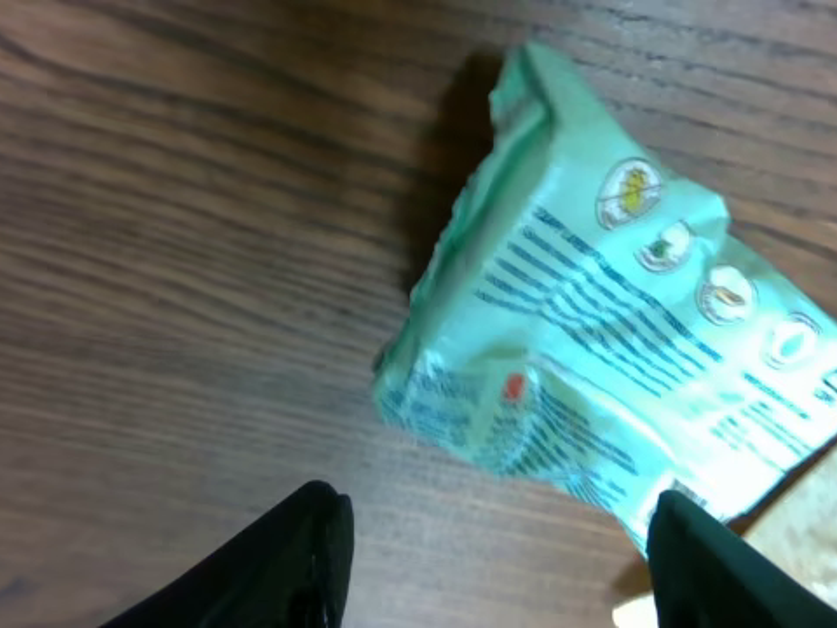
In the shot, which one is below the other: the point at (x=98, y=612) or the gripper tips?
the point at (x=98, y=612)
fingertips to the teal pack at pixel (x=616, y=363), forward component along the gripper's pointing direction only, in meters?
around 0.028 meters
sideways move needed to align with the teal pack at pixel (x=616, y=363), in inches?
right: 1.0 inches
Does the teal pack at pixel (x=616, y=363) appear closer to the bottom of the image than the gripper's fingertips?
no
